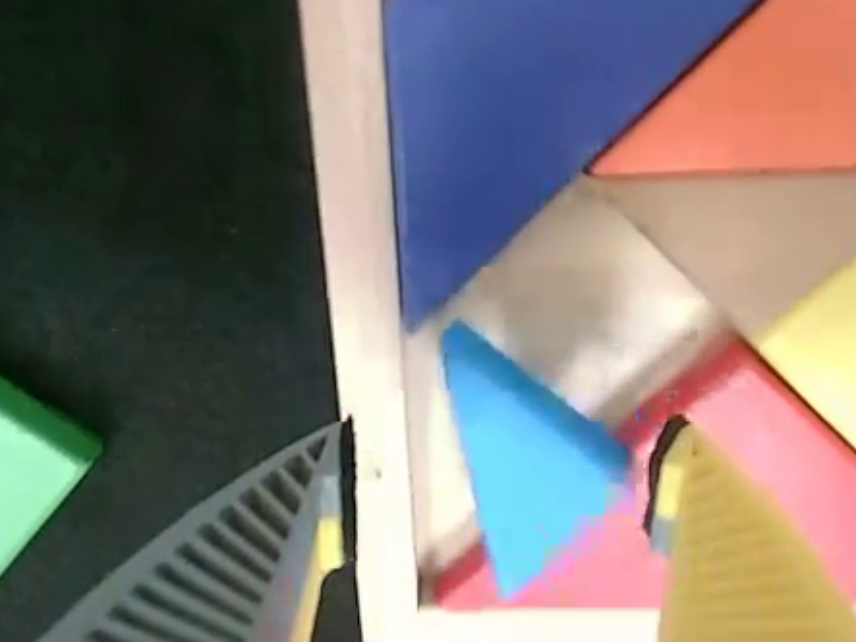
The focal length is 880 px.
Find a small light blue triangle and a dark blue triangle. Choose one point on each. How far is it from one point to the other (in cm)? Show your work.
Small light blue triangle: pixel (524, 457), depth: about 13.3 cm
Dark blue triangle: pixel (505, 99), depth: about 12.0 cm
Offset in the image plane: about 5.1 cm
Depth offset = 13.3 - 12.0 = 1.3 cm
Total distance = sqrt(offset in the image plane^2 + depth offset^2) = sqrt(5.1^2 + 1.3^2) = 5.3 cm
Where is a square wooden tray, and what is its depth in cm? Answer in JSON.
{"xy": [341, 153], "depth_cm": 12.5}
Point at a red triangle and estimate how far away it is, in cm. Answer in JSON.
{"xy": [808, 511], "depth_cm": 14.3}
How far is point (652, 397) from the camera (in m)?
0.140
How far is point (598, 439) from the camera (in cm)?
13.3
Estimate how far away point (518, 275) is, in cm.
13.4
